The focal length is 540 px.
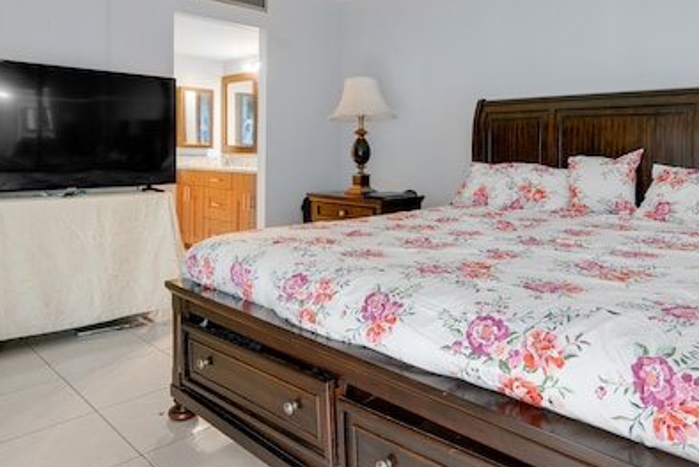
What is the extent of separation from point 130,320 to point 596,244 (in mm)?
2967

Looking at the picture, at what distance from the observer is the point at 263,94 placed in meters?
4.47

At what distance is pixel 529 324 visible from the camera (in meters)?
1.17

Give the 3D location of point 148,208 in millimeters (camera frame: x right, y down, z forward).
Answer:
(-1263, -172, 3566)

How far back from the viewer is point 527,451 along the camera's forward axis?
1133 millimetres

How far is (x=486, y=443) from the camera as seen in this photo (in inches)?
47.4

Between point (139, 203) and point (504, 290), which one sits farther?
point (139, 203)

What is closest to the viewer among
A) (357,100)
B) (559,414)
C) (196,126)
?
(559,414)

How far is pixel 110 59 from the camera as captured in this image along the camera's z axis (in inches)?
142

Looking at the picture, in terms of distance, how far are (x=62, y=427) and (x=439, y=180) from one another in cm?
287

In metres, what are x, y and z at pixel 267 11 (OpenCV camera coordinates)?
(-0.66, -1.82, 4.34)

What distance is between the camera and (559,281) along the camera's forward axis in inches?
56.3

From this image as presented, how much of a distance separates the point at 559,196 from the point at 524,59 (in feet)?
3.68

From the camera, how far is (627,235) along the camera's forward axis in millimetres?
2148

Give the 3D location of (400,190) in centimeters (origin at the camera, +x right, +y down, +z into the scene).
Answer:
(44, -37, 448)

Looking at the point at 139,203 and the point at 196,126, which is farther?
the point at 196,126

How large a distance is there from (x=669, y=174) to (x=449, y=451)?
2.14 meters

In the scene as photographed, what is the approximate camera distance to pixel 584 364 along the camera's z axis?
41.1 inches

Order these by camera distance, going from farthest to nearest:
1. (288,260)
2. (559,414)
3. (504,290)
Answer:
(288,260), (504,290), (559,414)

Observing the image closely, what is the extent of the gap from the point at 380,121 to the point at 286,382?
327 cm

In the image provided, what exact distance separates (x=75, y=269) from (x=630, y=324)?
3.14 m

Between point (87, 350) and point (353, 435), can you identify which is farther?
point (87, 350)

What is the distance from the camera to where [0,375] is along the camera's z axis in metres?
2.94
